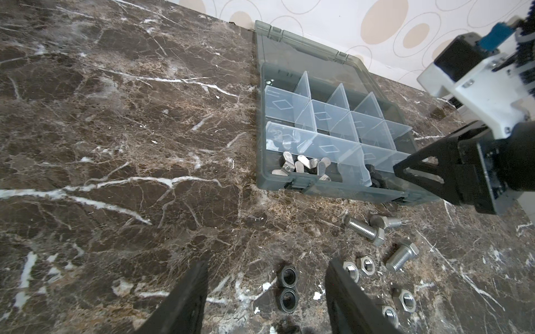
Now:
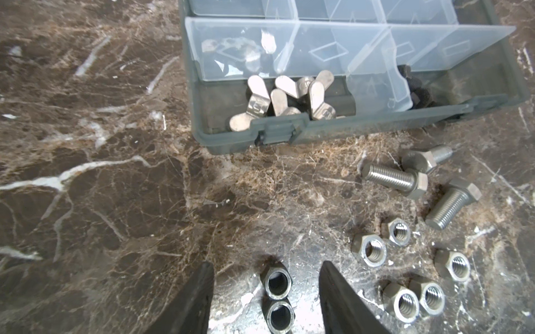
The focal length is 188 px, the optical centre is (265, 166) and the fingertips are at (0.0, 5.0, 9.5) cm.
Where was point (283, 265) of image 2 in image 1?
[292, 267]
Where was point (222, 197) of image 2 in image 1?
[259, 215]
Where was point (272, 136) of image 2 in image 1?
[298, 183]
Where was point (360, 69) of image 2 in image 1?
[345, 161]
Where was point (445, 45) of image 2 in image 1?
[392, 159]
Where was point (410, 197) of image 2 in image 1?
[375, 245]
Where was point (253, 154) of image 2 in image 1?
[280, 194]
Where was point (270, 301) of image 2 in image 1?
[283, 288]
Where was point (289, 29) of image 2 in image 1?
[311, 134]
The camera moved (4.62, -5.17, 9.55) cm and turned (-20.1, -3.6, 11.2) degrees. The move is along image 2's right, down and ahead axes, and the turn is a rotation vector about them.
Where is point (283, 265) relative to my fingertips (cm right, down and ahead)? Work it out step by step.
In image 1: (292, 267)
Lens distortion: small
With the camera's turn undone = (292, 267) rotated by (20.1, 3.6, -11.2) degrees = (312, 187)
Shift in y = 187 - 265 = -78 px
Pixels from centre = 187 - 166 = 21 px
Depth = (focal length × move down - pixels from centre × move ahead) / shift = (188 × (-5.17) - 21 × 9.55) / (-78) = (-971.96 - 200.55) / (-78) = -1172.51 / (-78) = 15.0 cm
Right of the camera ≈ 1.4 cm
Down from the camera ≈ 7.4 cm
From the fingertips = (right, down, depth) - fingertips = (1.4, 7.4, 15.0) - (0.0, 5.0, 9.5) = (1.4, 2.4, 5.5) cm
Between the fingers? no
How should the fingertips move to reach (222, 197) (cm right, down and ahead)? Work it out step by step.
In image 1: (259, 215)
Lens distortion: small
With the camera's turn undone = (259, 215) rotated by (20.1, 3.6, -11.2) degrees = (274, 147)
Shift in x = 274 - 222 = 52 px
Pixels from centre = 274 - 265 = 9 px
Depth = (focal length × move right - pixels from centre × move ahead) / shift = (188 × 4.62 - 9 × 9.55) / 52 = (868.56 - 85.95) / 52 = 782.61 / 52 = 15.1 cm
Right of the camera = (x - centre x) × depth / focal length = (222 - 265) × 15.1 / 188 = -3.5 cm
Down from the camera = (y - centre y) × depth / focal length = (197 - 166) × 15.1 / 188 = 2.5 cm
From the fingertips = (right, down, depth) - fingertips = (-3.5, 2.5, 15.1) - (0.0, 5.0, 9.5) = (-3.5, -2.5, 5.6) cm
Between the fingers? no
